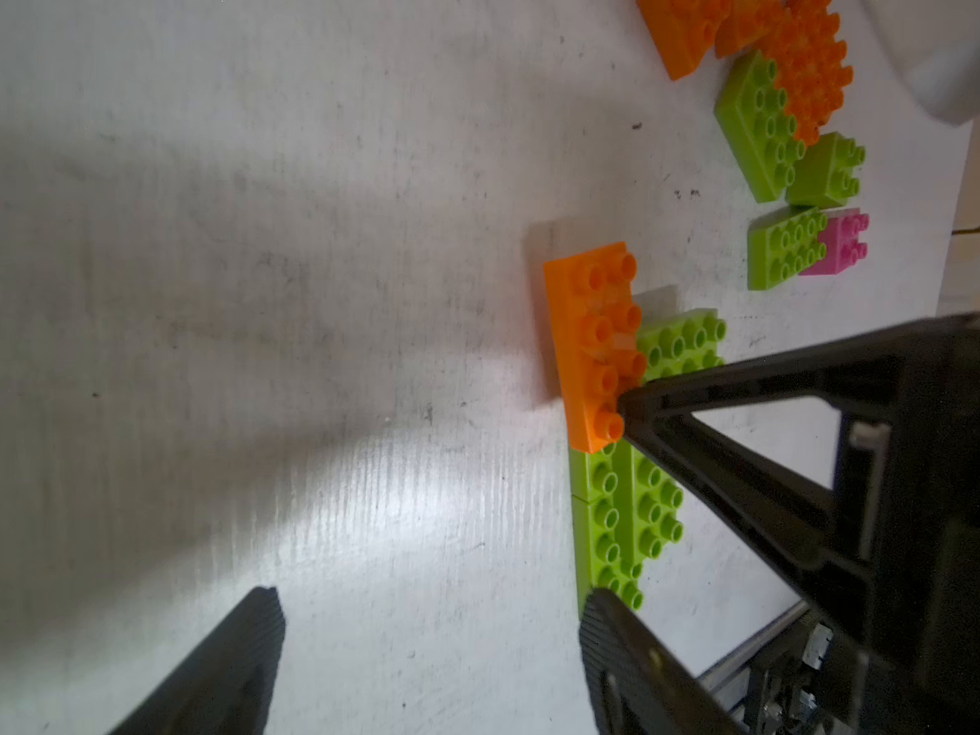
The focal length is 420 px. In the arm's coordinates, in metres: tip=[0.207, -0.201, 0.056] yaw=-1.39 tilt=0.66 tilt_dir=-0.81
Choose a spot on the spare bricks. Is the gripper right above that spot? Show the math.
Spare bricks: at (788, 97)
Where the gripper would land: (356, 528)
Error right in the image ≈ 0.221 m
Error up in the image ≈ 0.163 m
Image right, in the arm's axes = (cos(yaw), sin(yaw)) = (cos(-1.39), sin(-1.39)) = (0.180, -0.984)
Image up, in the arm's axes = (-sin(yaw), cos(yaw)) = (0.984, 0.180)
Move = error right × image right + error up × image up = 0.221 × (0.180, -0.984) + 0.163 × (0.984, 0.180) = (0.200, -0.188) m
Goal = tip + move = (0.207, -0.201) + (0.200, -0.188) = (0.407, -0.389) m
Length of the move = √(0.200² + (-0.188)²) = 0.274 m
Lined up (within 0.02 m)? 0.274 ≥ 0.02, so no
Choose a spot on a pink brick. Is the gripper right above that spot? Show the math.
Pink brick: at (841, 243)
Where the gripper would land: (356, 528)
Error right in the image ≈ 0.291 m
Error up in the image ≈ 0.101 m
Image right, in the arm's axes = (cos(yaw), sin(yaw)) = (cos(-1.39), sin(-1.39)) = (0.180, -0.984)
Image up, in the arm's axes = (-sin(yaw), cos(yaw)) = (0.984, 0.180)
Move = error right × image right + error up × image up = 0.291 × (0.180, -0.984) + 0.101 × (0.984, 0.180) = (0.152, -0.268) m
Goal = tip + move = (0.207, -0.201) + (0.152, -0.268) = (0.359, -0.469) m
Length of the move = √(0.152² + (-0.268)²) = 0.308 m
Lined up (within 0.02 m)? 0.308 ≥ 0.02, so no
